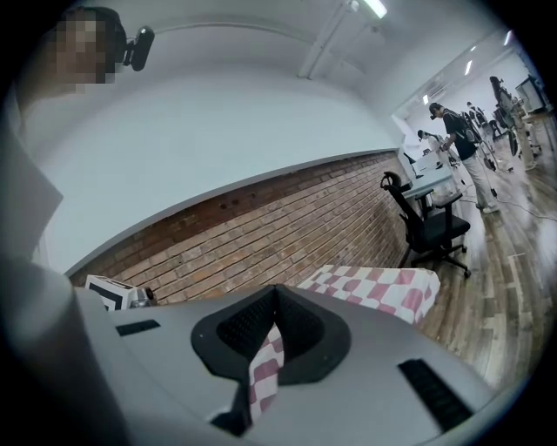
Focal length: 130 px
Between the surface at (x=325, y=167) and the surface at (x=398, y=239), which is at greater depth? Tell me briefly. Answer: The surface at (x=398, y=239) is further.
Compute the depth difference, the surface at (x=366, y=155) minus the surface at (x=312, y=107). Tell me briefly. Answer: 36.4 cm behind.
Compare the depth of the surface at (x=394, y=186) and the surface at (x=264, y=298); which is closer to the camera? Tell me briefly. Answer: Looks like the surface at (x=264, y=298).
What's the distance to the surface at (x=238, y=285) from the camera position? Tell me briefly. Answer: Its depth is about 64.8 cm.
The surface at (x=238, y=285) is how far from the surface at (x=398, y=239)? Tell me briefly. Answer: Around 175.1 cm, point to point.
